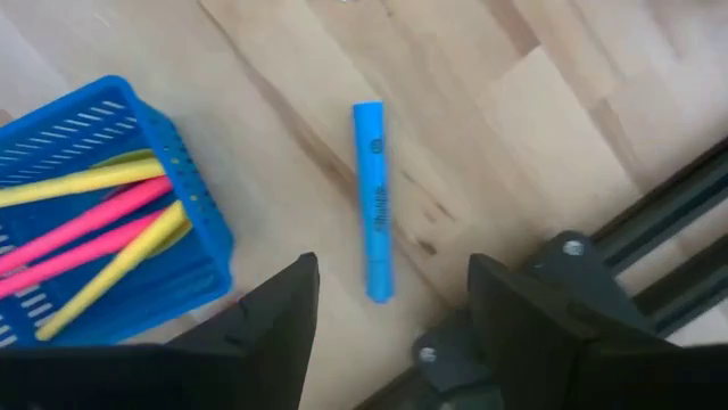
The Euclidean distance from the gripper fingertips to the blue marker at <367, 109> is 117 millimetres.
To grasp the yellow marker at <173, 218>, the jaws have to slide left.
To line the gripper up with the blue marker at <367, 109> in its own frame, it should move 7 millimetres to the left and 35 millimetres up.
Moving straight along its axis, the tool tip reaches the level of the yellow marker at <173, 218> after 87 millimetres.
